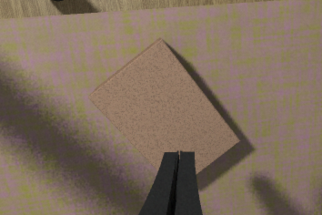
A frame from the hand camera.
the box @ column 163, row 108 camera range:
23 cm
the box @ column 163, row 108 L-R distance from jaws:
left by 2 cm
